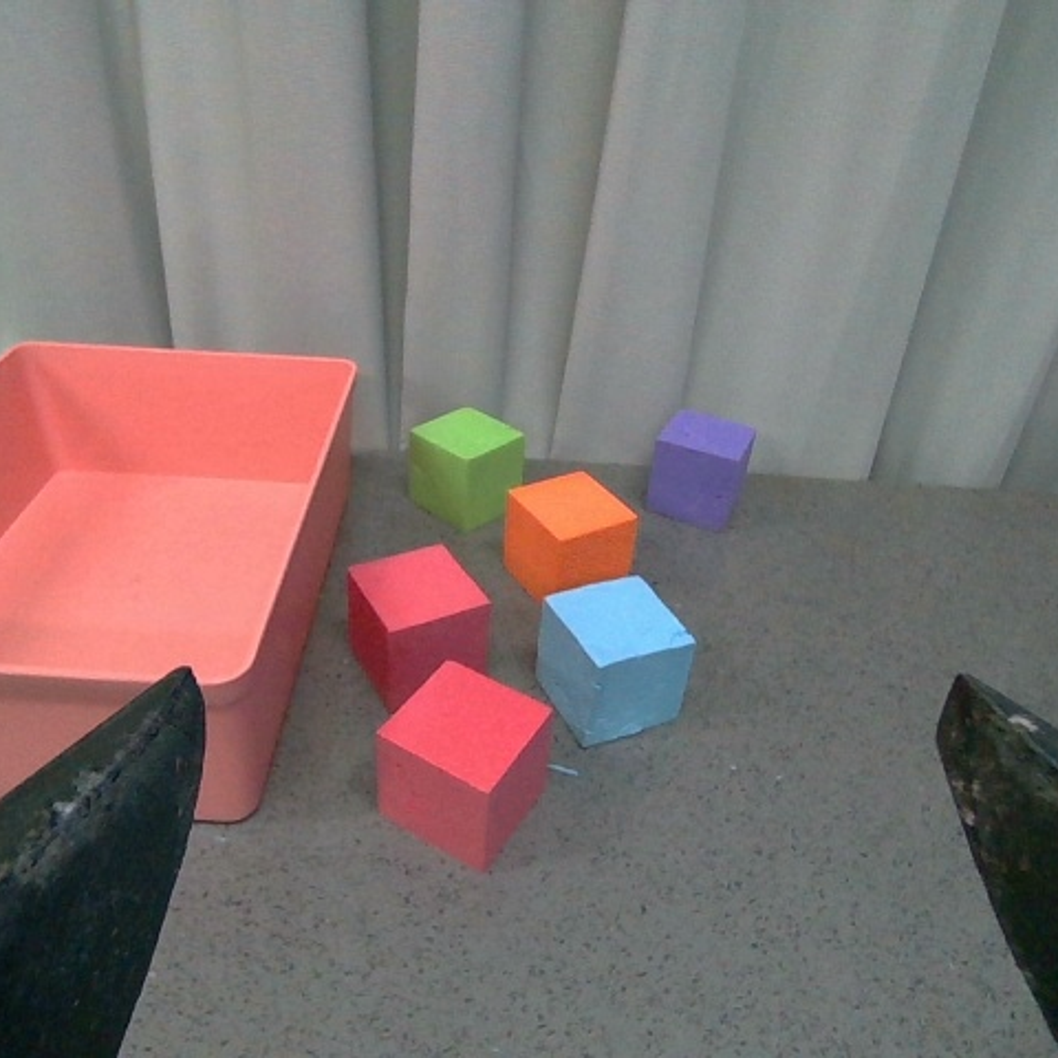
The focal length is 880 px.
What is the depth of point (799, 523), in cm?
67.3
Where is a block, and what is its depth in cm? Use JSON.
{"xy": [463, 750], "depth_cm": 38.5}
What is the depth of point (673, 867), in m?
0.410
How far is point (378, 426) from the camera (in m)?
0.724
